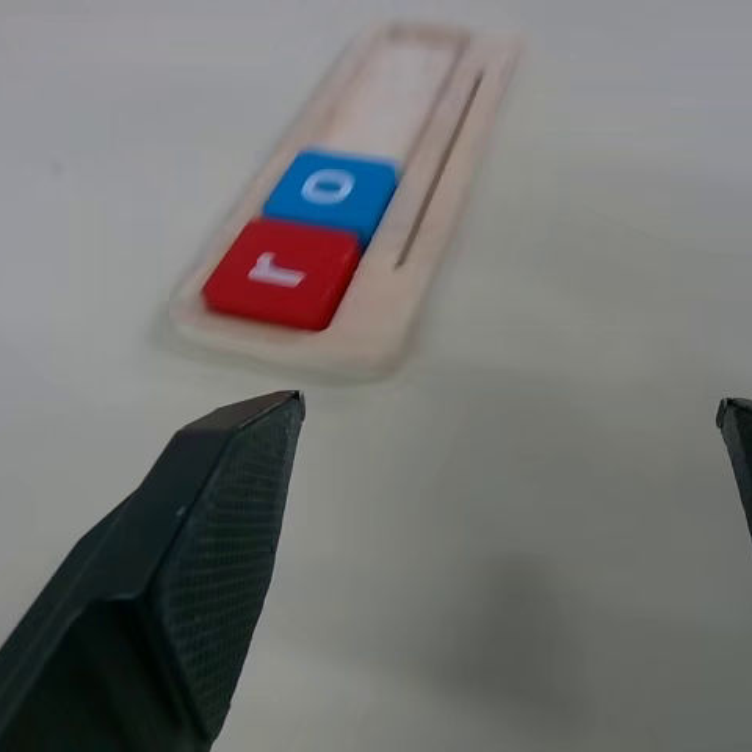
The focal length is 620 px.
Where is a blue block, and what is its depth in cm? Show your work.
Location: (339, 191)
Opposite edges: (283, 174), (386, 207)
Apparent size = √((386 - 283)² + (207 - 174)²) = 108 px
Physical size ≈ 3.4 cm
Distance = focal length × physical size / apparent size = 620 × 3.4 / 108 = 19.5 cm
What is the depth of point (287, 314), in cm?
16.0
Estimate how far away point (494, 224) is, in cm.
19.0
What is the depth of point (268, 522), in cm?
8.5
